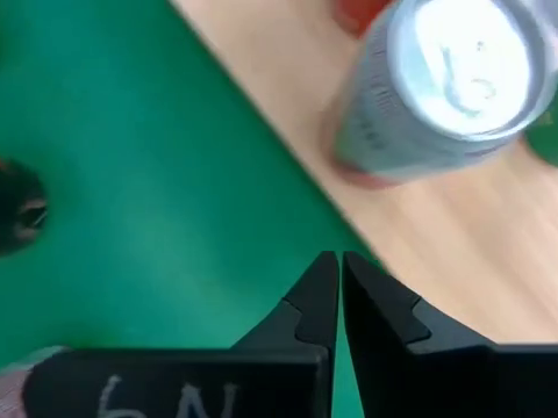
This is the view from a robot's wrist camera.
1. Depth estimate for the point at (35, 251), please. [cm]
27.0
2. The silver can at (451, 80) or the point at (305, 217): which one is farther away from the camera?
point at (305, 217)
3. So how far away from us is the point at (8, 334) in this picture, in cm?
26.8
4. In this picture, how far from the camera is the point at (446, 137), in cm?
11.4
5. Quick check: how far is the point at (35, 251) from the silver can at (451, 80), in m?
0.277
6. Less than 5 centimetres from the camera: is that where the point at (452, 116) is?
no
